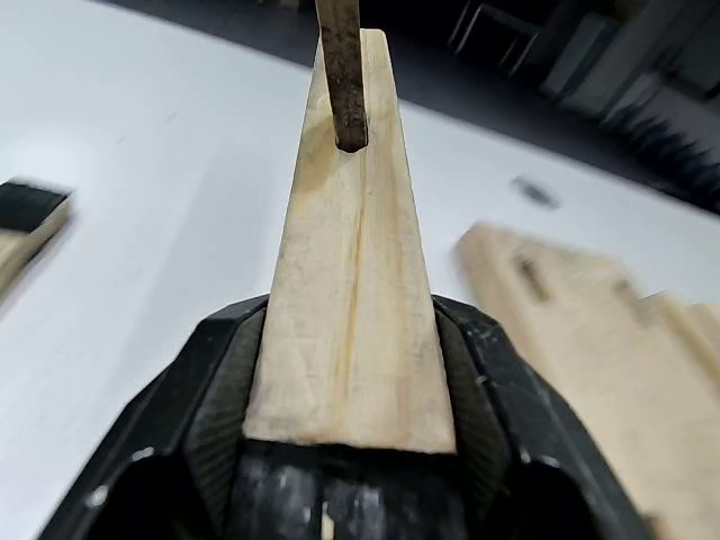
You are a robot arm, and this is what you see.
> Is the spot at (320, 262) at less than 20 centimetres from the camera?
yes
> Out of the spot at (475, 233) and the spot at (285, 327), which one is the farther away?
the spot at (475, 233)
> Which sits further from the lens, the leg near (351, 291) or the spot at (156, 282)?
the spot at (156, 282)
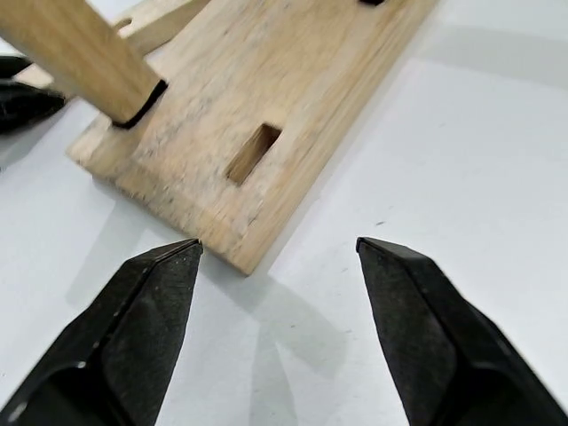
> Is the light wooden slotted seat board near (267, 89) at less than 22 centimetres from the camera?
yes
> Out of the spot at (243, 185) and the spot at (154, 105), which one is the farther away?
the spot at (154, 105)
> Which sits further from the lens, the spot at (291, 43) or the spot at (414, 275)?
the spot at (291, 43)
